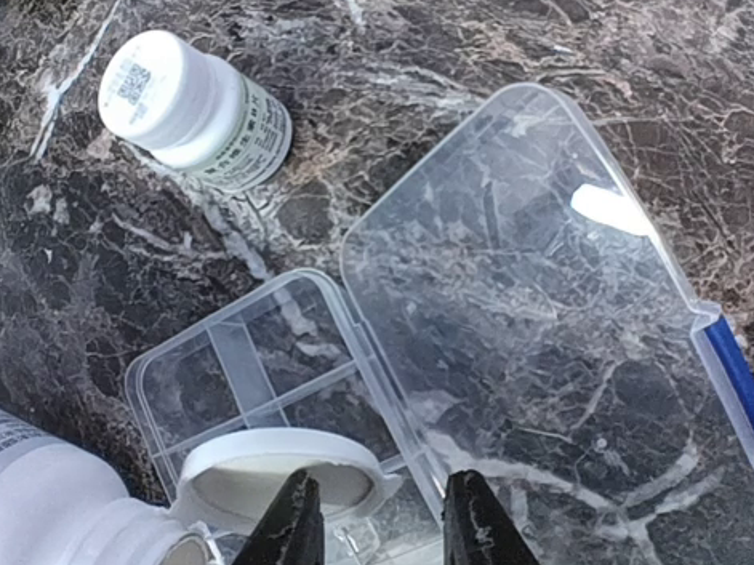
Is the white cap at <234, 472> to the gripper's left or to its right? Left.
